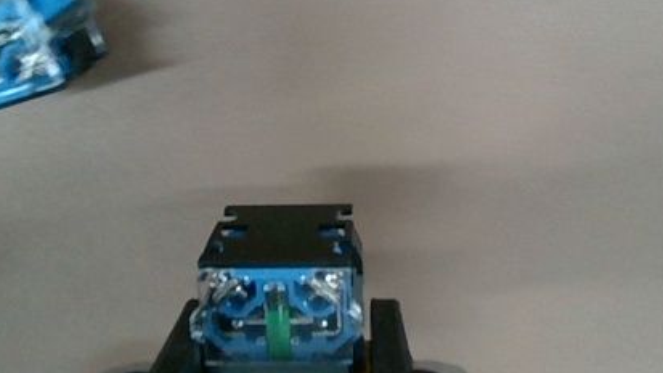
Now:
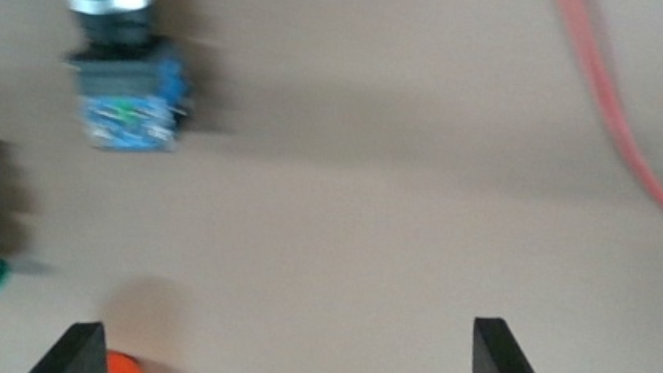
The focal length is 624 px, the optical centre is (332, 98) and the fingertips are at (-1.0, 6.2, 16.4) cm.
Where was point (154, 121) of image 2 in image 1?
[25, 42]
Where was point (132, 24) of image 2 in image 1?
out of view
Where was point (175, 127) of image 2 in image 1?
[67, 56]
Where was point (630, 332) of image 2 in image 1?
out of view
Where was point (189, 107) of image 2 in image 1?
[89, 28]
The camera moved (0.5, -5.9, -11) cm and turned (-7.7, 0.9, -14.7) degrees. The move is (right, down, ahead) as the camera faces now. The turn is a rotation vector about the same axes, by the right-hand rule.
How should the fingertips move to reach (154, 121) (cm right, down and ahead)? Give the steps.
In image 1: (25, 42)
Lens distortion: small
Without the rotation = (25, 42) rotated by (7.7, -0.9, 14.7) degrees = (40, -125)
Parallax in y = -125 − 121 = -246 px
Pixels from centre = -125 − 98 = -223 px
Depth = (focal length × move down − pixels from centre × move ahead) / parallax = (624 × (-5.9) − (-223) × (-11)) / (-246) = (-3681.6 − 2453) / (-246) = -6134.6 / (-246) = 24.9 cm
Right of the camera = (x − centre x) × depth / focal length = (154 − 332) × 24.9 / 624 = -7.1 cm
Down from the camera = (y − centre y) × depth / focal length = (121 − 98) × 24.9 / 624 = 0.9 cm
Offset = (right, down, depth) − fingertips = (-7.1, 0.9, 24.9) − (-1.0, 6.2, 16.4) = (-6.1, -5.3, 8.5) cm
Would closing now pinch that exact spot? no
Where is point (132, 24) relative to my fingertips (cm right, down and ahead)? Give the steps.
In image 1: out of view, so can't triangulate
Estimated depth ≈ 23.5 cm
Right of the camera = (x − centre x) × depth / focal length = (132 − 332) × 23.5 / 624 = -7.5 cm
Down from the camera = (y − centre y) × depth / focal length = (24 − 98) × 23.5 / 624 = -2.8 cm
Offset = (right, down, depth) − fingertips = (-7.5, -2.8, 23.5) − (-1.0, 6.2, 16.4) = (-6.5, -9.0, 7.1) cm
Would closing now pinch that exact spot? no
